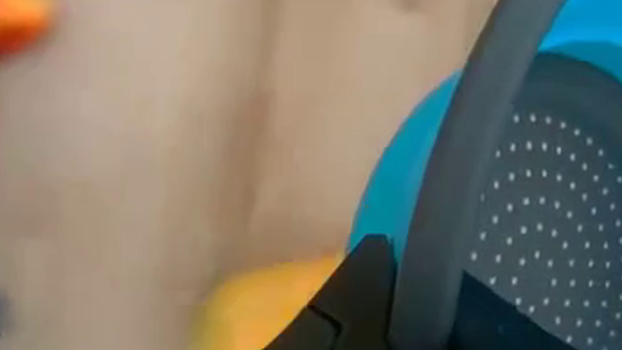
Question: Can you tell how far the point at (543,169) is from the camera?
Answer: 149 mm

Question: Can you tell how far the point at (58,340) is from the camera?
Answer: 291 mm

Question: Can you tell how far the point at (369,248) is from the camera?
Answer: 97 mm

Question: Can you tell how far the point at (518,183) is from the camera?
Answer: 147 mm

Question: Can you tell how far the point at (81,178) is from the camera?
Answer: 294 mm

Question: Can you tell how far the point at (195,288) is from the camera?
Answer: 309 mm

